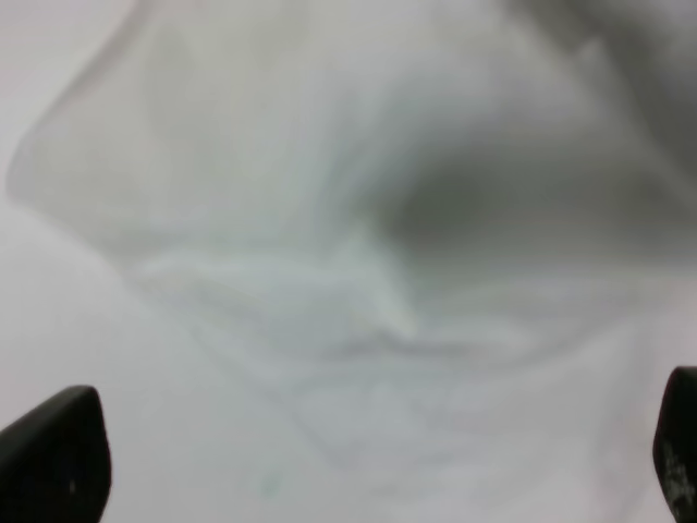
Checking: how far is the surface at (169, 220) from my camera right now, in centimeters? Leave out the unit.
27.1
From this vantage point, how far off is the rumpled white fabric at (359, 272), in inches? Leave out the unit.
10.8
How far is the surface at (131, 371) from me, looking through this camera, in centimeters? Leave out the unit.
29.3
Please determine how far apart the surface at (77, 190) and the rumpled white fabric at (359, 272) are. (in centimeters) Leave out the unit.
11.9
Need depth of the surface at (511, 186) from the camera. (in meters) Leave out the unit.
0.258
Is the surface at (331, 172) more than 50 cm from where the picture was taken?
No
